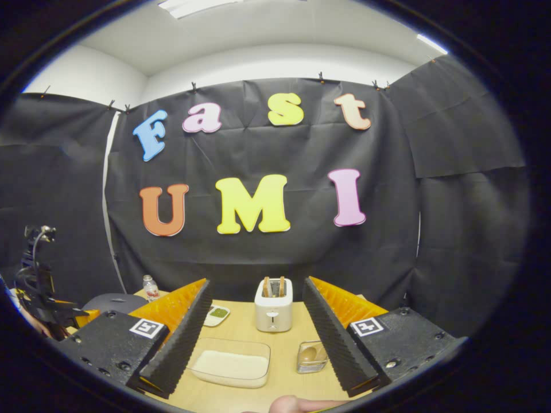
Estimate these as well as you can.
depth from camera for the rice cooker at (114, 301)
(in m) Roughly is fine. 0.32 metres
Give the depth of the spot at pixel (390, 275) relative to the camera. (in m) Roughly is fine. 0.80 metres
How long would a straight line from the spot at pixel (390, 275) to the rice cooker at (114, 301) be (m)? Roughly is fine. 1.22 metres
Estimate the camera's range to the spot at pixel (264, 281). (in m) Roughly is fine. 0.63 metres
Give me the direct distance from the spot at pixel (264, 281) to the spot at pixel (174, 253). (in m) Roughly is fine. 0.53 metres
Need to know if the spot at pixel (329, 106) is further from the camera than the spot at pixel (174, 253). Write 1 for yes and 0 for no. 1
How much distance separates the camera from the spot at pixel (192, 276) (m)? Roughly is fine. 0.82 metres
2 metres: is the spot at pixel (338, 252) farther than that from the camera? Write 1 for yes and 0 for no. 0
